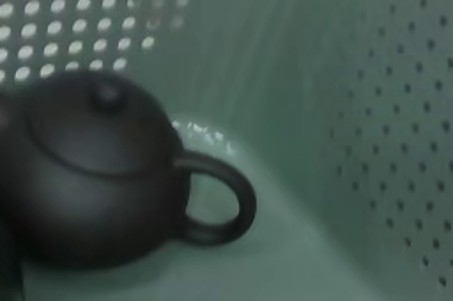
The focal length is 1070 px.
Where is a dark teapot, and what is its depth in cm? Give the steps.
Pixel: (82, 163)
Endpoints: (102, 72), (118, 265)
Size in pixels = √((118 − 102)² + (265 − 72)²) = 194 px
Actual size ≈ 7.1 cm
Distance from the camera = focal length × actual size ÷ size in pixels = 1070 × 7.1 ÷ 194 = 39.2 cm
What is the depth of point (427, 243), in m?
0.394
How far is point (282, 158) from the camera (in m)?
0.450
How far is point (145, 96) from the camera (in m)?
0.398
